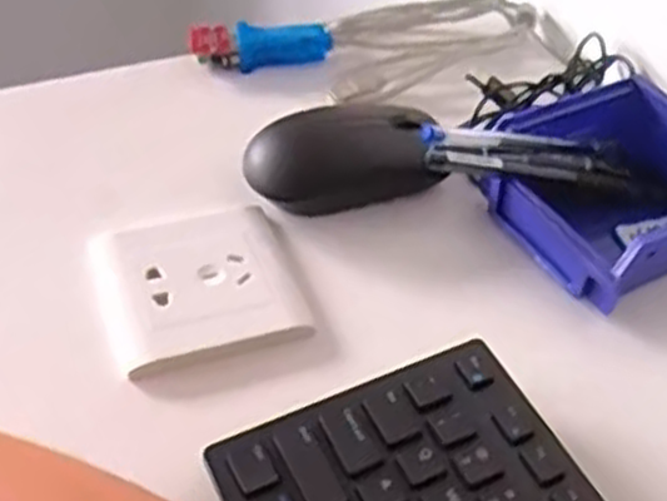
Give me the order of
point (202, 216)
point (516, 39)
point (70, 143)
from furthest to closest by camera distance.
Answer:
point (516, 39) > point (70, 143) > point (202, 216)

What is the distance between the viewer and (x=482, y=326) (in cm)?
42.4

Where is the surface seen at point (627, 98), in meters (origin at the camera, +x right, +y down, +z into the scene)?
(0.157, -0.081, 0.488)

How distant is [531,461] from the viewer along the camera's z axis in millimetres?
349

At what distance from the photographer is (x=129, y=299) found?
1.366 feet

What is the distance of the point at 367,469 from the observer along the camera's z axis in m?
0.345

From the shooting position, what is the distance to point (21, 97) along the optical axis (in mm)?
523

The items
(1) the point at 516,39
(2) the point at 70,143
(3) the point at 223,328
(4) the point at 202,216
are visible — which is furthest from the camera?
(1) the point at 516,39

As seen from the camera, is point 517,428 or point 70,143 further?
point 70,143

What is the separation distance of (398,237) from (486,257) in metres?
0.046

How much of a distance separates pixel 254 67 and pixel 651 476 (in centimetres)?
33.4

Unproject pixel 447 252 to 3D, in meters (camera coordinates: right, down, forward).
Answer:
(0.057, 0.001, 0.457)

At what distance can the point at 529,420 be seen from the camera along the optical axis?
1.193 feet

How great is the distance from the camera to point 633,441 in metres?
0.377

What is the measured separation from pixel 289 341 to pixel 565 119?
0.194 meters

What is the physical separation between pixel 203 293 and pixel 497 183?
155 mm

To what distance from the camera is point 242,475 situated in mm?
345

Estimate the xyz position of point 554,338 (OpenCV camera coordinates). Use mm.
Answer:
(101, 40, 417)

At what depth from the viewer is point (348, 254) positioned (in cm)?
45.9

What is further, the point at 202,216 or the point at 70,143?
the point at 70,143

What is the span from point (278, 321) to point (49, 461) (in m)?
0.149

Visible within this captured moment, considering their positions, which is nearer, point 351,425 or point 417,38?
point 351,425

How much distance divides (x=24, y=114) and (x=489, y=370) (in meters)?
0.297
